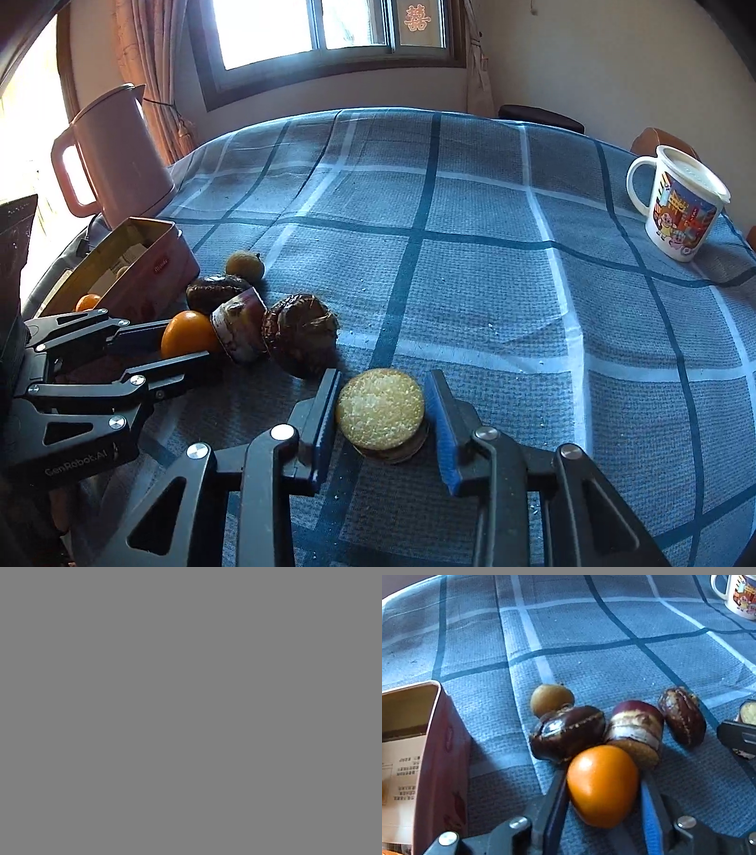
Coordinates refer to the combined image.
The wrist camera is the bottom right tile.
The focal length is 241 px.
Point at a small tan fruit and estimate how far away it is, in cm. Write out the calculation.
Location: (552, 699)
Edge pixels: (530, 705), (570, 690)
Apparent span = √((570 − 530)² + (705 − 690)²) = 43 px
Physical span ≈ 2.8 cm
Distance = focal length × physical span ÷ apparent span = 241 × 2.8 ÷ 43 = 15.7 cm
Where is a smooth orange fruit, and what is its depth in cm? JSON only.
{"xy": [602, 786], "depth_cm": 9.8}
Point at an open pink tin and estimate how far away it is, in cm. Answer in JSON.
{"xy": [441, 746], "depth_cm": 10.0}
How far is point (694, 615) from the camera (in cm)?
30.9
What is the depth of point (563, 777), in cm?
10.9
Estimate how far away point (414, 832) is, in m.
0.060
